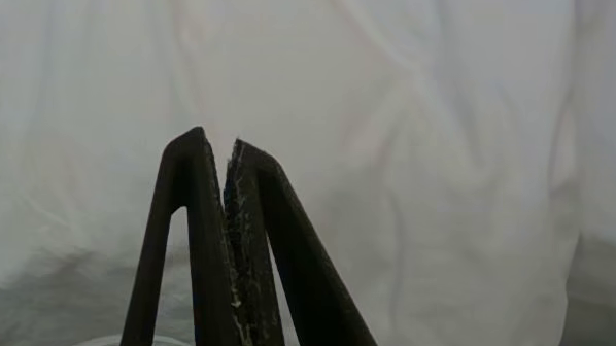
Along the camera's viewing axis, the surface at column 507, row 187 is 32.6 cm out.
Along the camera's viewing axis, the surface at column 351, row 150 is 34.2 cm out.
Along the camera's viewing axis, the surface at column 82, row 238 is 37.8 cm out.
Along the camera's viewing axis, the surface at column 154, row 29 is 37.2 cm out.
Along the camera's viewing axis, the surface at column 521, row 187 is 32.5 cm out.
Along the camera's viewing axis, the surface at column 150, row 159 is 35.9 cm out.
